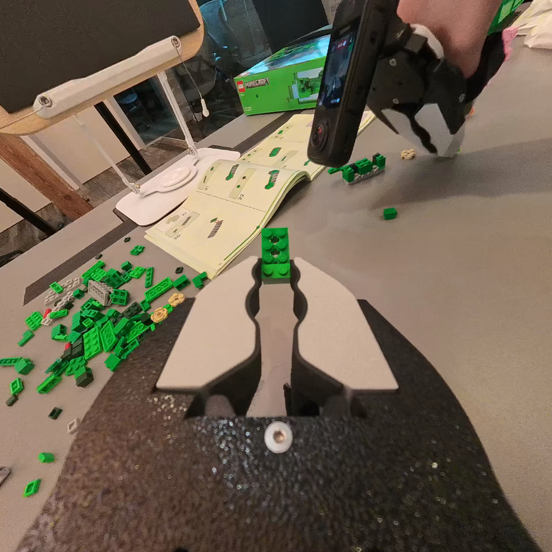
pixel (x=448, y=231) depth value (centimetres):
20.7
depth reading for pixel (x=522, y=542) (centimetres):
4.0
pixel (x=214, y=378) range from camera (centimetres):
6.5
